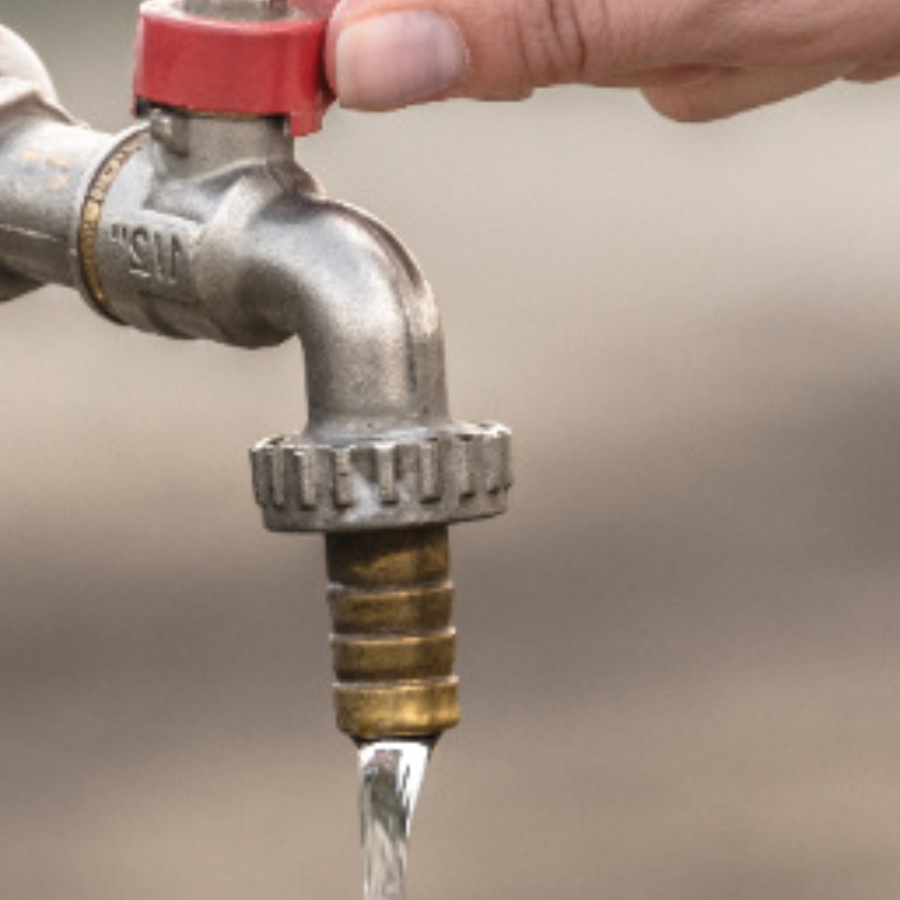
- What is the longest dimension of the metal nut at [383, 481] in inches? Leave out the unit.
= 1.2
- Actual length of the brass nozzle at [393, 632], please. Use inches. Leave out the unit.
= 0.9
- How far should the jaws open to grab the brass nozzle at [393, 632] in inches? Leave out the unit.
= 0.5
